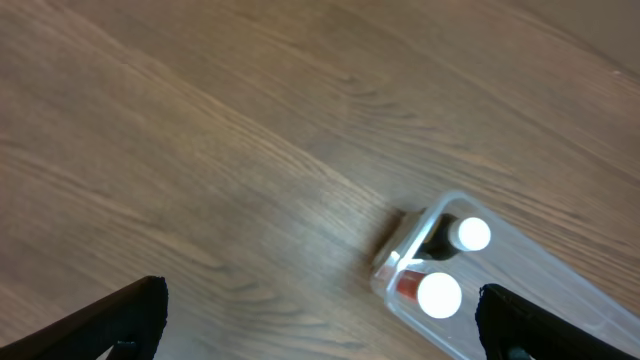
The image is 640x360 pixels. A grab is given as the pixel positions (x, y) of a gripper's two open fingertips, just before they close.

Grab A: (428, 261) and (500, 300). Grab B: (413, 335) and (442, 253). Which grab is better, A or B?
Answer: B

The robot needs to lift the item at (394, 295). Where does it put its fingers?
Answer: [[443, 261], [473, 210]]

